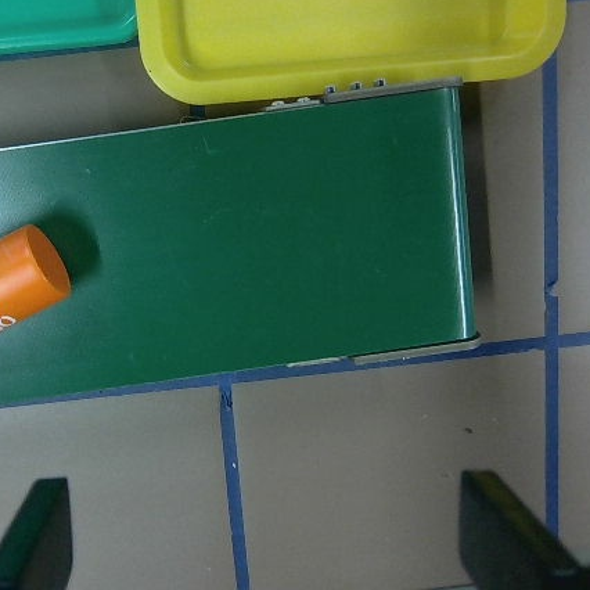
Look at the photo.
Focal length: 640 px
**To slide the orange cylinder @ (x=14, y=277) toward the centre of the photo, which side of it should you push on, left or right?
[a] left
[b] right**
a

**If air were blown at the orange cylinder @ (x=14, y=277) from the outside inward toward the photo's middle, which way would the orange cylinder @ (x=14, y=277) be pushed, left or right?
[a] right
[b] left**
a

